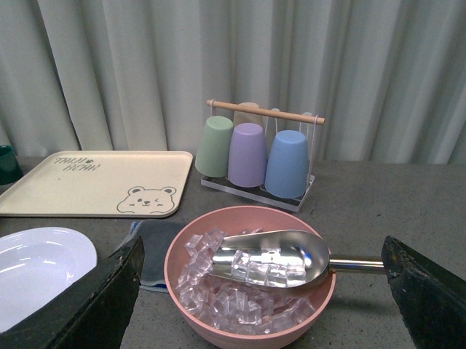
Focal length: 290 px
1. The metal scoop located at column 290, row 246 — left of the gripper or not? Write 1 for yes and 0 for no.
0
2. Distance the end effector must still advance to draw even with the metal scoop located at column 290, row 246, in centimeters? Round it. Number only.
19
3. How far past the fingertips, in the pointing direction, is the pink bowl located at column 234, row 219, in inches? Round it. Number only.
10
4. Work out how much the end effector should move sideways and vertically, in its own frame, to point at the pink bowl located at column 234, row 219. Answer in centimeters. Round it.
left by 1; down by 20
